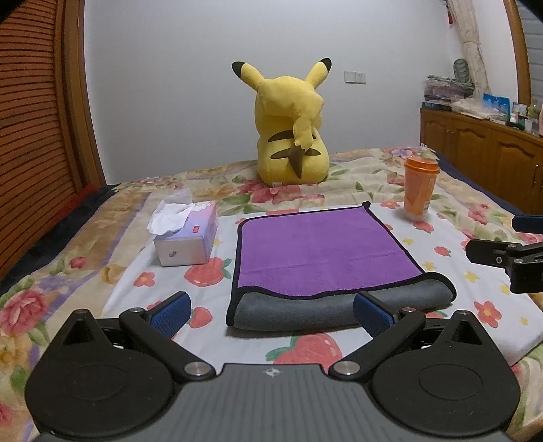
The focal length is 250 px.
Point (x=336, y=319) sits 0.3 m from the camera.
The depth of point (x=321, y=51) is 1.4 m.
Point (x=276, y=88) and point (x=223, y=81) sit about 1.1 m from each other.
